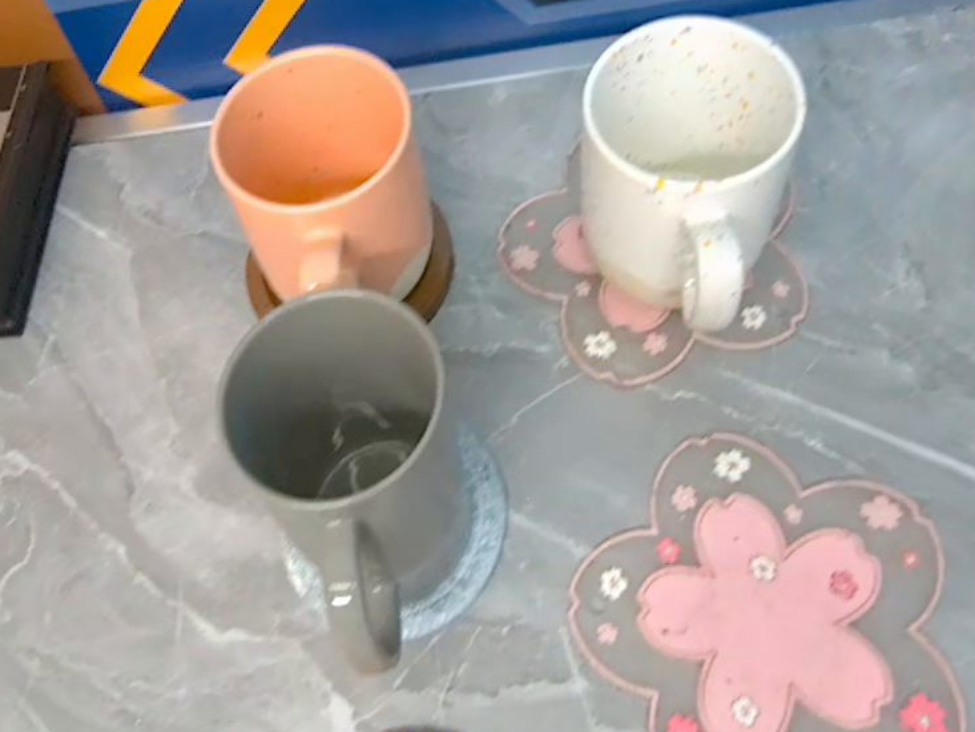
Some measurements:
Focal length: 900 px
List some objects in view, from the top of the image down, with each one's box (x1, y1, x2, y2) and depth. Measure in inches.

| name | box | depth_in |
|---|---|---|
| white mug | [579, 16, 806, 331] | 17.1 |
| orange mug | [210, 45, 432, 301] | 17.6 |
| pink flower coaster | [499, 189, 807, 387] | 17.2 |
| gray mug | [219, 289, 470, 672] | 14.3 |
| light blue round coaster | [286, 426, 508, 652] | 15.2 |

